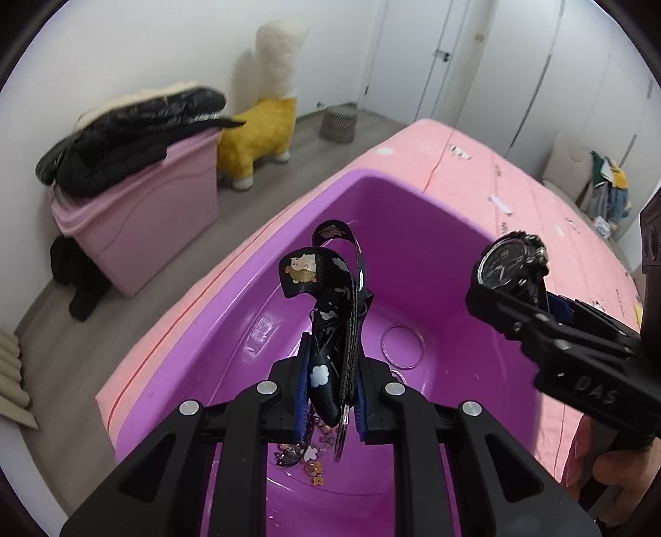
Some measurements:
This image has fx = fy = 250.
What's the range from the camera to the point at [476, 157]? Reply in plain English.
The z-distance from the camera to the point at [476, 157] is 92.6 cm.

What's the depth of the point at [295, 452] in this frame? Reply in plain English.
The point at [295, 452] lies at roughly 23.2 cm from the camera.

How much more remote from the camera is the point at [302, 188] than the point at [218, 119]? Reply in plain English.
Seen from the camera, the point at [302, 188] lies further off than the point at [218, 119] by about 58.2 cm.

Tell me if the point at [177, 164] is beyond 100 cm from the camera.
no

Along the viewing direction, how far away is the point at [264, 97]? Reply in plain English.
From where the picture was taken, the point at [264, 97] is about 115.9 cm away.

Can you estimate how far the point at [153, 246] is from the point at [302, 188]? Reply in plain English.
Taking depth into account, the point at [302, 188] and the point at [153, 246] are 82.8 cm apart.

